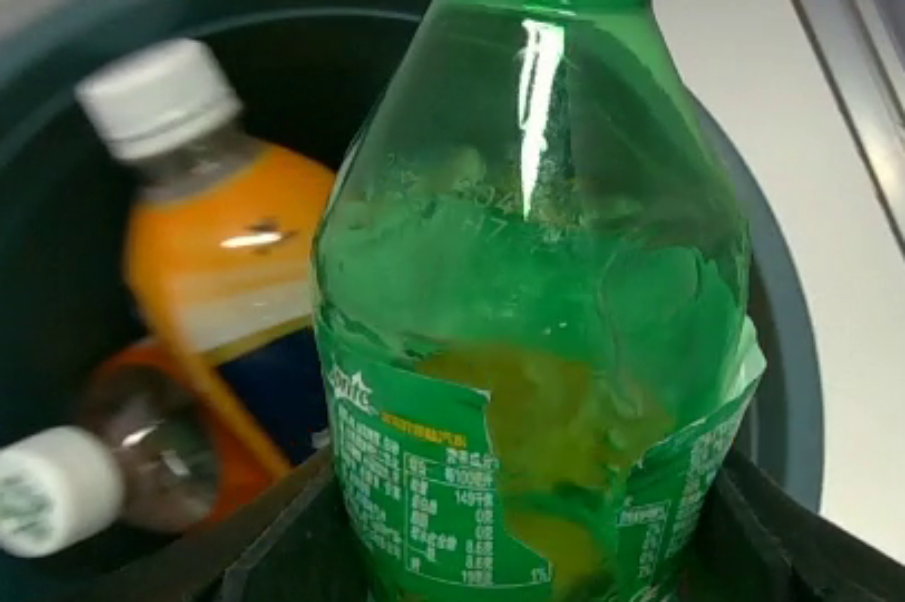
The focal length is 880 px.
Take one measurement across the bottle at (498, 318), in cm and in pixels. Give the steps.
Real size ~ 5.2 cm
Endpoints: (317, 337), (745, 293)
Apparent size = sqrt((745 - 317)**2 + (337 - 293)**2) = 430 px
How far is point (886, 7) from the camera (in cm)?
49.1
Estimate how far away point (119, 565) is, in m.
0.28
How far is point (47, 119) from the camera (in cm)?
21.2
